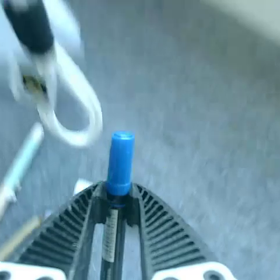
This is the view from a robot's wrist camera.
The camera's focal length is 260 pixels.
As the crow flies, the blue marker at (x=120, y=156) to the spot at (x=198, y=21) is 31.2cm.
By my estimate, the blue marker at (x=120, y=156) is 11.7cm from the camera.
Comparing the spot at (x=59, y=199) and the spot at (x=109, y=74), the more distant object is the spot at (x=109, y=74).
From the viewpoint of this photo, the spot at (x=173, y=163) is 29.5cm away.
